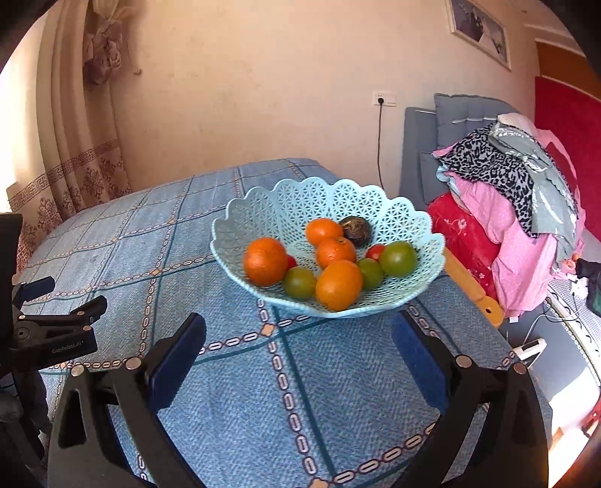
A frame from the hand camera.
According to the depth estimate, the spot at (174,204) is 41.7 cm from the camera.
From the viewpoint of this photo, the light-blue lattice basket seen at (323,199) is 30.4 cm away.
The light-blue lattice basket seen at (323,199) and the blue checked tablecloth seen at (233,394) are 25.2 cm apart.
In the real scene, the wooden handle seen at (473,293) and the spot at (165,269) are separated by 101.1 cm, point to point.
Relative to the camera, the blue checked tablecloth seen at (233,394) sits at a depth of 13.9 cm.
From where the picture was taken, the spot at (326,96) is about 109.0 cm away.
